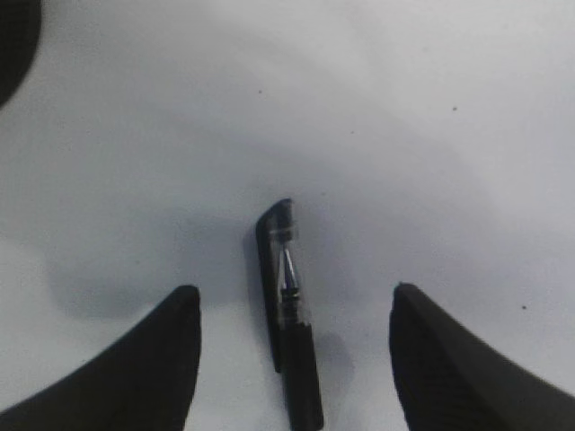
What's the forward offset of the pen at column 276, row 233 from the fingertips along the tool axis? Answer in a sentence. Answer: The forward distance from the fingertips along the approach axis to the pen at column 276, row 233 is 0.019 meters.
How do I reposition the tool tip sideways and up or down so it's aimed at the pen at column 276, row 233? Answer in a sentence. Answer: In the plane perpendicular to the gripper's axis, the tool must move to align with the pen at column 276, row 233 by 0.006 meters to the left and 0.017 meters up.
